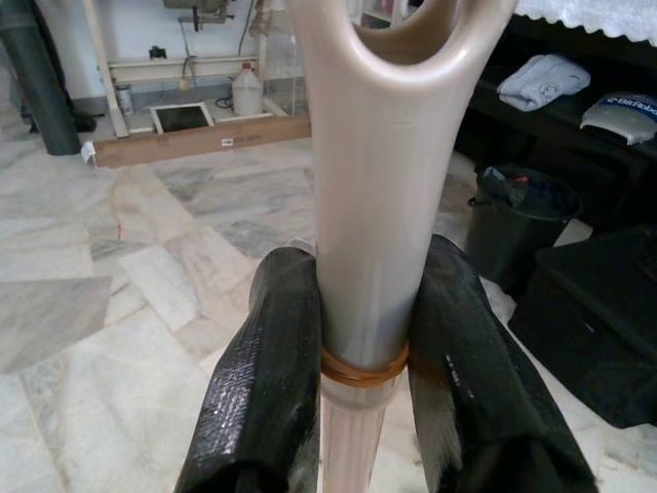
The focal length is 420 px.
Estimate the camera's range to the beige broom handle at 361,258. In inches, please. 2.9 in.
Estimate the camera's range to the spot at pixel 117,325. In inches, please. 40.5 in.
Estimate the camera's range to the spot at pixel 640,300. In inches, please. 35.3 in.
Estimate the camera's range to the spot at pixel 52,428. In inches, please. 32.6 in.
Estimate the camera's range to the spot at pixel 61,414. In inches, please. 33.5 in.
